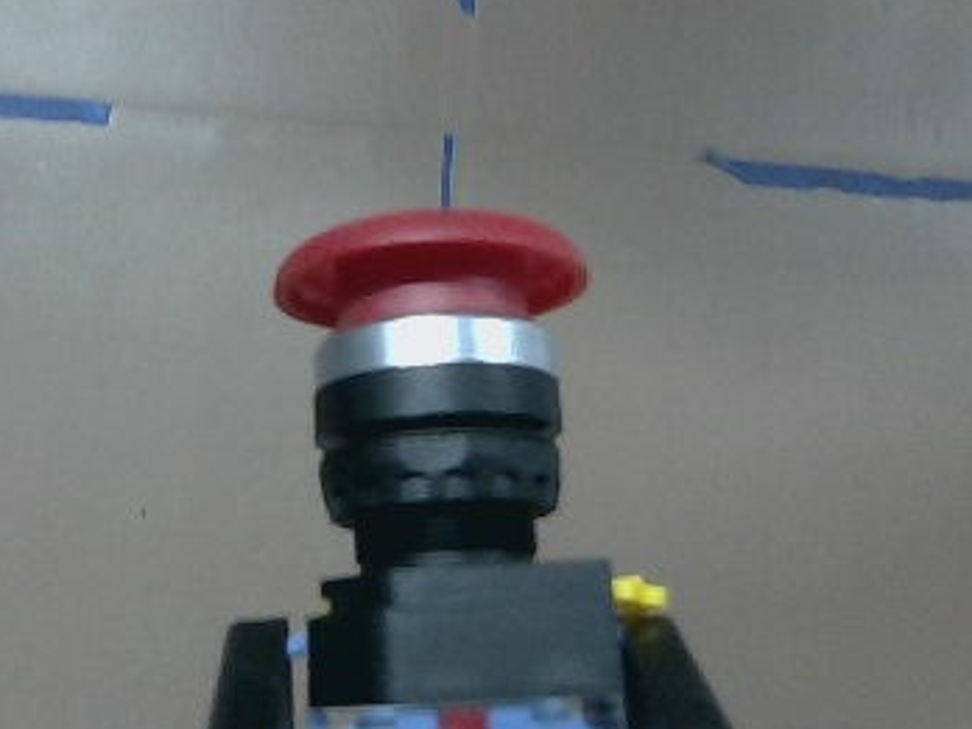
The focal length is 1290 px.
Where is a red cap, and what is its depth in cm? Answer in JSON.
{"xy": [476, 263], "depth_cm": 16.8}
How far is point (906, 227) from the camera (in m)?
0.52
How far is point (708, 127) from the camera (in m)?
0.52
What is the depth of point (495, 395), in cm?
15.7
